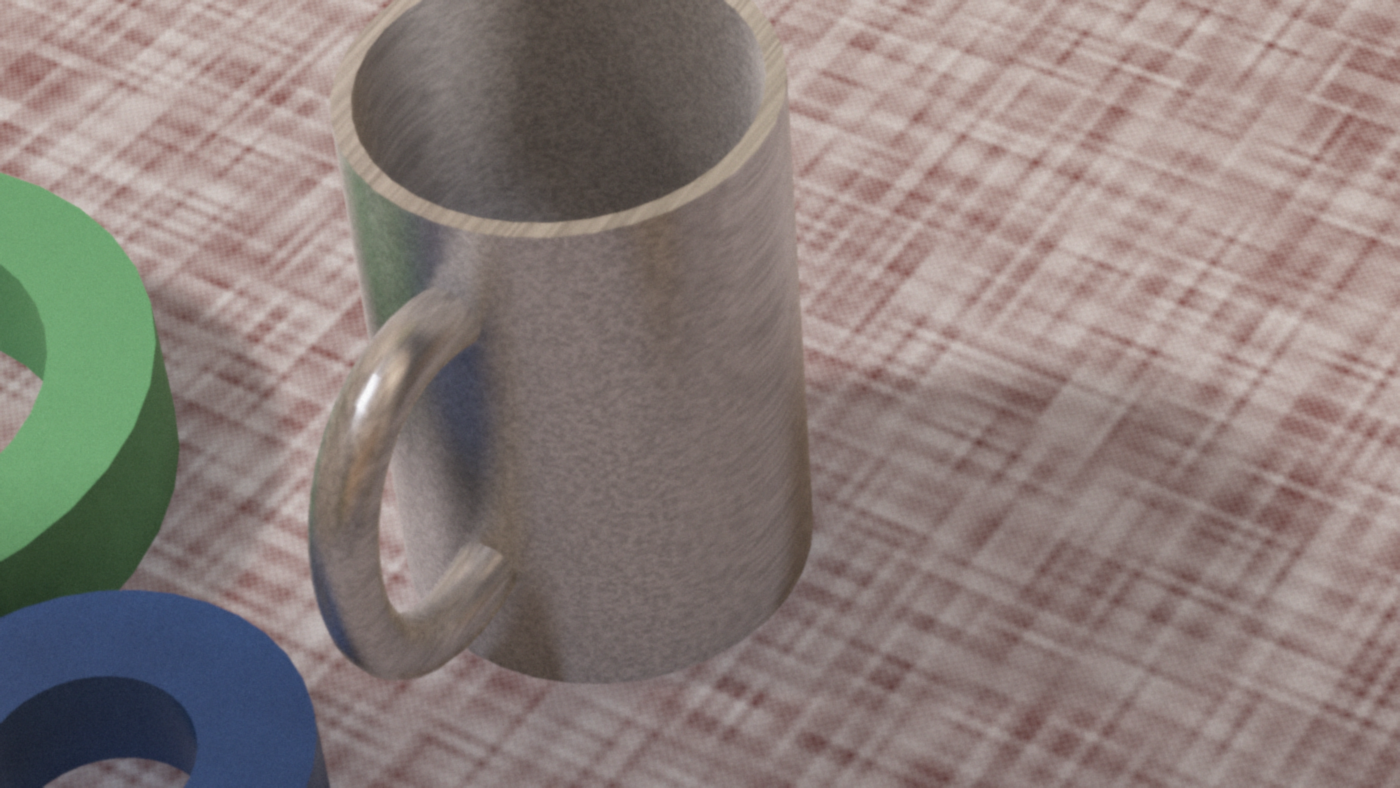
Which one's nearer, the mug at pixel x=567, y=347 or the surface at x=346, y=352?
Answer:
The mug at pixel x=567, y=347.
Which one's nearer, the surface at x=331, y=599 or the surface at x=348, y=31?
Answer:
The surface at x=331, y=599.
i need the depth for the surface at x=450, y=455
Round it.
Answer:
Roughly 21 in.
